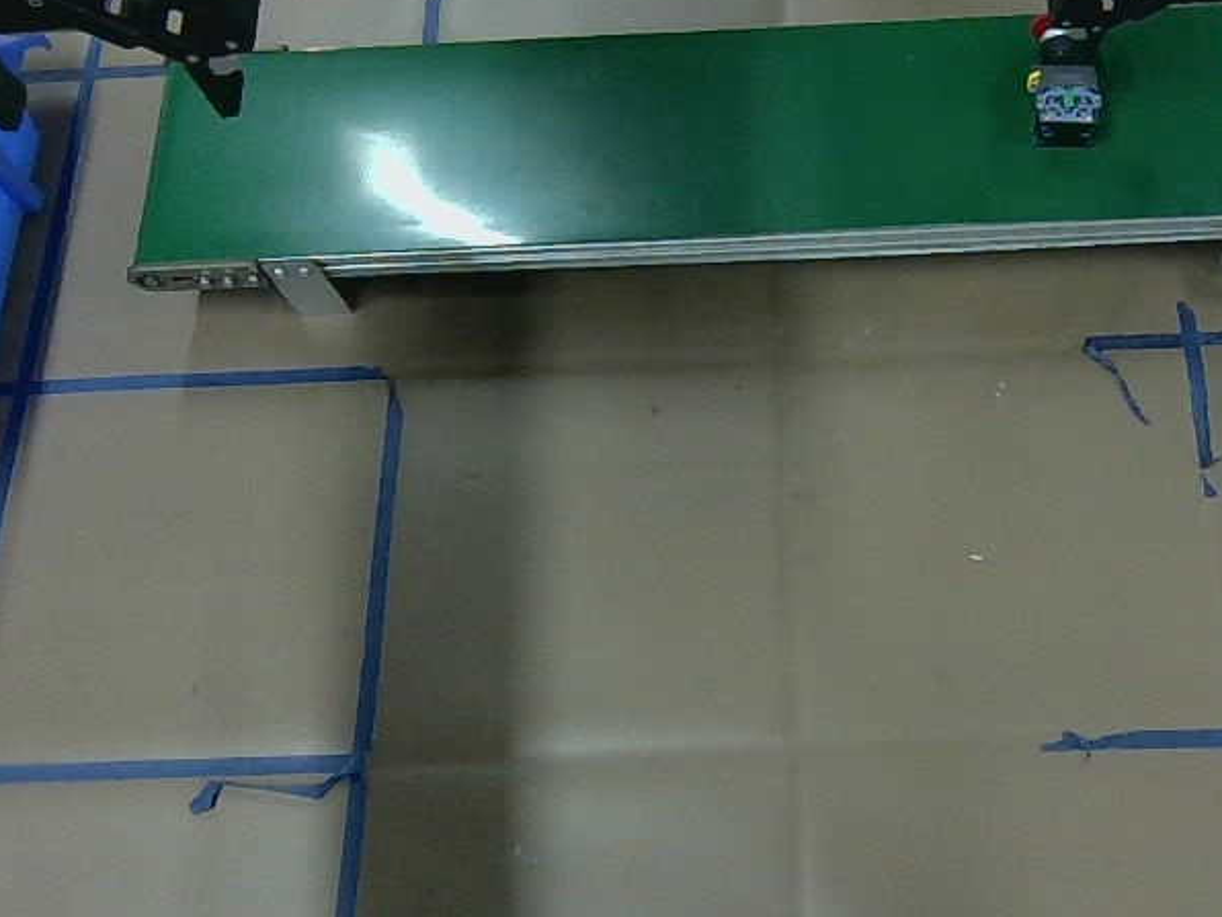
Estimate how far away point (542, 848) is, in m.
0.77
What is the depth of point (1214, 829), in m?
0.76
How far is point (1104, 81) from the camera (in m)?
0.86
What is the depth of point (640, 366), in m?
0.89
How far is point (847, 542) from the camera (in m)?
0.83
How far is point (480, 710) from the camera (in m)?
0.80
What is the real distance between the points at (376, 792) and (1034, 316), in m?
0.48
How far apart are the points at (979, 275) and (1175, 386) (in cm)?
13.8
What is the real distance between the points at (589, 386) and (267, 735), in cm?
27.1
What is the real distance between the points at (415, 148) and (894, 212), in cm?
29.7
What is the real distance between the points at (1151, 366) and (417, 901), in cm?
51.9
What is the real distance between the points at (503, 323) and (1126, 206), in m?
0.39
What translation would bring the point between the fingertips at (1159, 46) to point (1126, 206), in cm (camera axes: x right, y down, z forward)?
-1.4, 8.9, 2.0
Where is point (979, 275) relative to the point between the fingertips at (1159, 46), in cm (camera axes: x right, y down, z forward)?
-8.9, 12.4, 8.7
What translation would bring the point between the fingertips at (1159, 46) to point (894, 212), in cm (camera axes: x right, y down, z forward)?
-14.8, 9.1, 2.6
